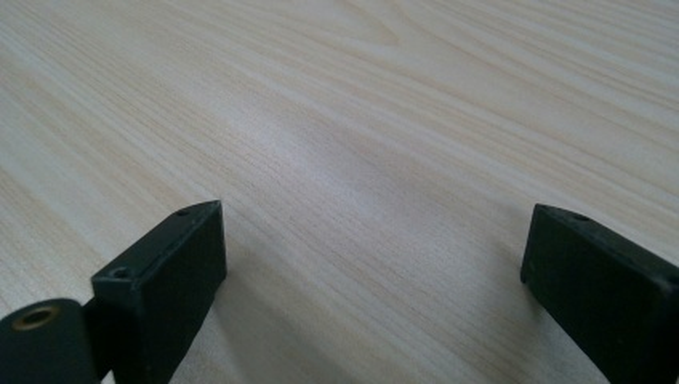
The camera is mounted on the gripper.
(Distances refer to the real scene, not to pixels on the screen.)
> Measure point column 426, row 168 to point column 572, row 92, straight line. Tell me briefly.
I'd say 3 inches.
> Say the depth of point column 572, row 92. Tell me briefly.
The camera is 5 inches from point column 572, row 92.
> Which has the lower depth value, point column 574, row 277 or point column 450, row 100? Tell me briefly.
Point column 574, row 277, by the look of it.
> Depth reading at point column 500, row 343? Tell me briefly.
Point column 500, row 343 sits about 4 inches away.
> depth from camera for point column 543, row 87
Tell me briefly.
Estimated at 5 inches.
